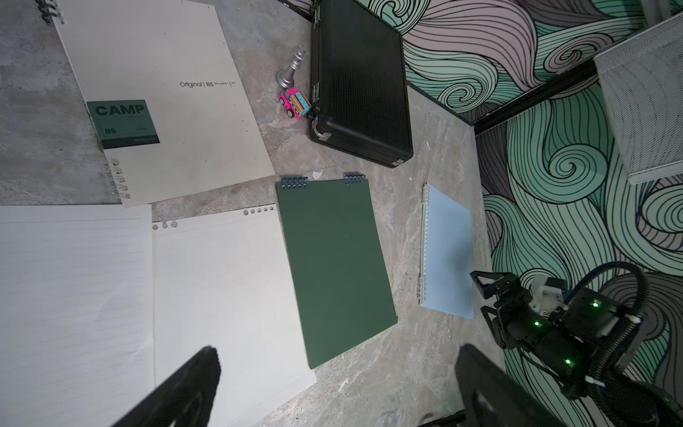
Write the position of the lined page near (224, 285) relative to the camera as x, y, z, in inches, using the axes x forward, y left, z up.
=> (12.1, 5.7, -3.2)
Could you estimate how far the pink toy car is from the gripper's fingertips in each direction? Please give signed x, y, z in inches, where the axes are x forward, y left, z up.
=> (11.6, 2.7, 9.0)
